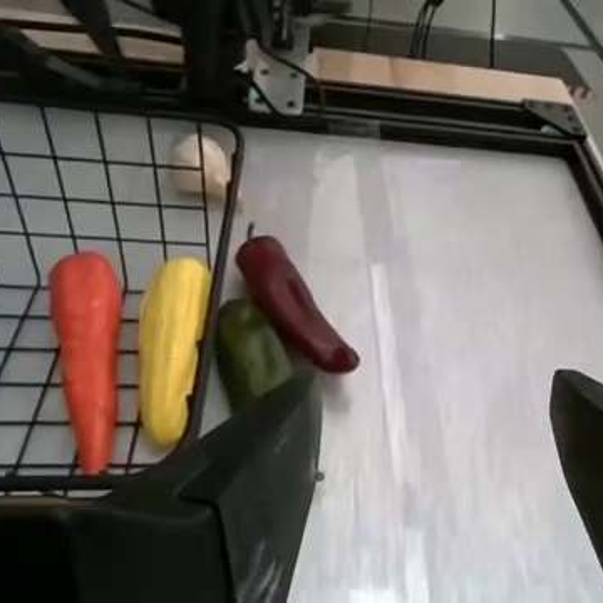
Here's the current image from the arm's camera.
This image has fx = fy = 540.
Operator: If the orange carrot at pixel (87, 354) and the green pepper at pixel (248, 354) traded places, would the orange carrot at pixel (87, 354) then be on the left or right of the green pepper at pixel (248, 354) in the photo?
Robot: right
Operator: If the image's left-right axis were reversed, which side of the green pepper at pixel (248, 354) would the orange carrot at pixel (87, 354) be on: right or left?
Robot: right
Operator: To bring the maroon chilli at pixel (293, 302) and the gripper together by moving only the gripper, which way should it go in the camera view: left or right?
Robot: left
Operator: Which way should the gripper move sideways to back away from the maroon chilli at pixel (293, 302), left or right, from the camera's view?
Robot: right
